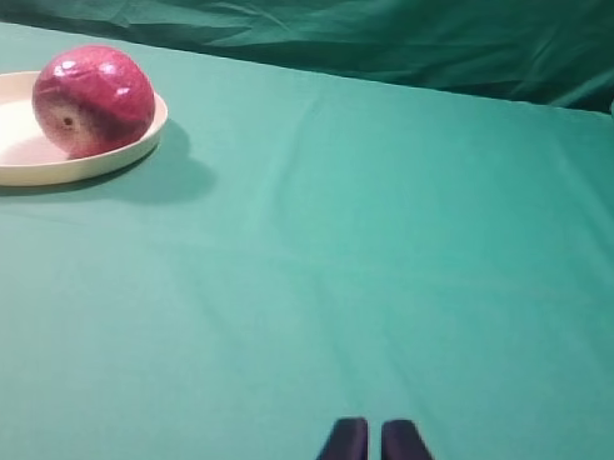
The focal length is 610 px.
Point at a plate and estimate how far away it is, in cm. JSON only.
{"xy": [11, 150], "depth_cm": 46.9}
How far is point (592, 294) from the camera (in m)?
0.404
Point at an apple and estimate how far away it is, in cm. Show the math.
Pixel: (91, 94)
Endpoints: (38, 119), (147, 79)
Size in pixels = sqrt((147 - 38)**2 + (119 - 79)**2) = 116 px
True size ~ 8.3 cm
Distance = focal length * true size / size in pixels = 610 * 8.3 / 116 = 43.6 cm
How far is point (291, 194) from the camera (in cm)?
46.8
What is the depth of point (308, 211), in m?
0.450
